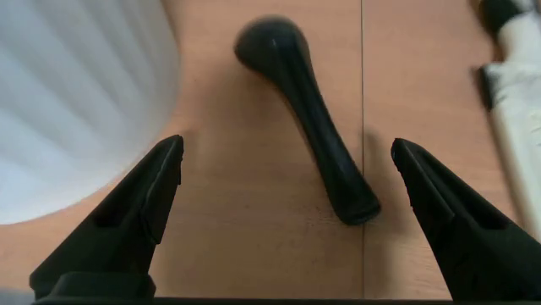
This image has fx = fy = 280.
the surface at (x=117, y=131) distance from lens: 12.2cm
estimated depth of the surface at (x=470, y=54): 17.9cm
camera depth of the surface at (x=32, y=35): 7.8cm
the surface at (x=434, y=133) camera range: 15.6cm
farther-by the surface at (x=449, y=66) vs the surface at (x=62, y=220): 3.7cm
